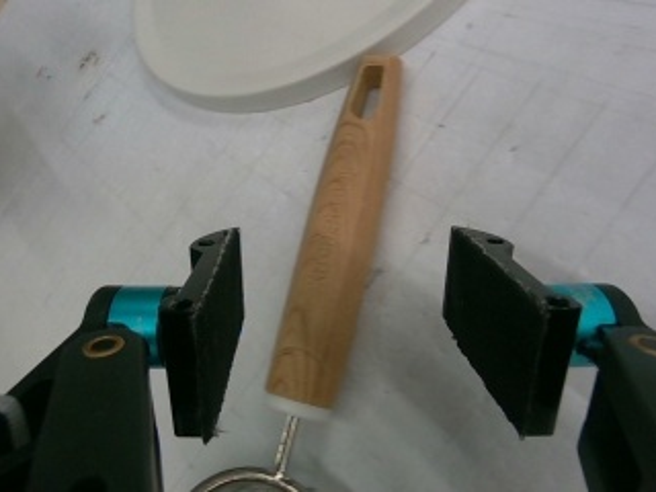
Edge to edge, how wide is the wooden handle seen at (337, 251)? About 22 mm across.
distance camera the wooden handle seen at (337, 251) Somewhere near 139 mm.
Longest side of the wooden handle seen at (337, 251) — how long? 117 mm.
